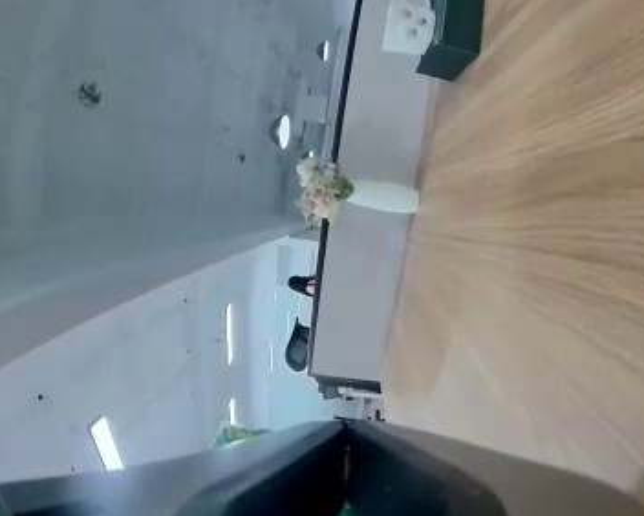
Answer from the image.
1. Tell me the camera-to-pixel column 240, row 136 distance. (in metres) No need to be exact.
Approximately 4.7 metres
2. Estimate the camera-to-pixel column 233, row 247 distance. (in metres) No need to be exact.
Approximately 3.0 metres
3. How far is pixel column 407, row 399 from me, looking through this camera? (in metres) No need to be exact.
Approximately 0.5 metres
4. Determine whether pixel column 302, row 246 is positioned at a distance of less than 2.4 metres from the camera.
No
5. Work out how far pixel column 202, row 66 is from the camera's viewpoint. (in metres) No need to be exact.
Approximately 3.5 metres
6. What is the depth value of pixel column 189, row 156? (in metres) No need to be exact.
Approximately 3.7 metres
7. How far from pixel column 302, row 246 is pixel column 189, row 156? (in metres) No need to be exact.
Approximately 2.7 metres
